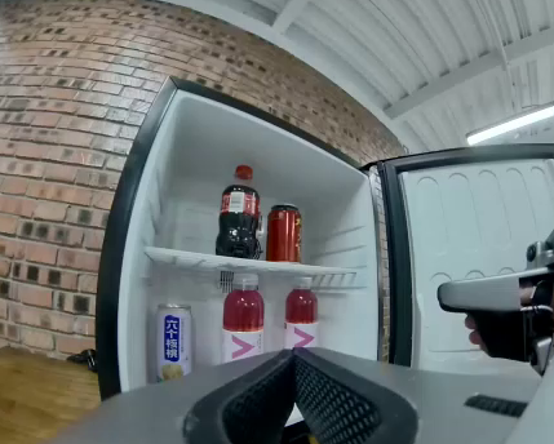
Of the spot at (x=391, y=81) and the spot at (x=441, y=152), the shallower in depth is the spot at (x=441, y=152).
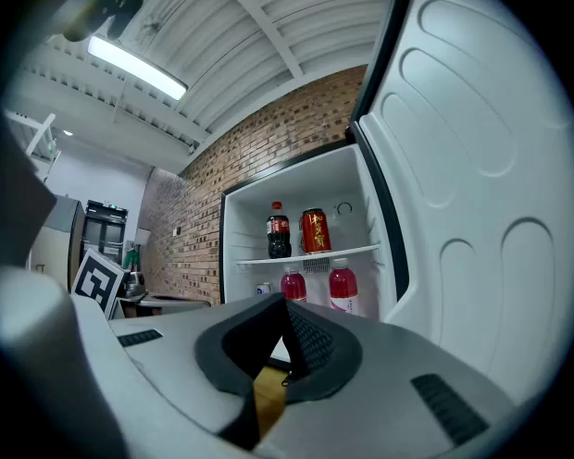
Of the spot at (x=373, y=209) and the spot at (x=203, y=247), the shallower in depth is the spot at (x=373, y=209).
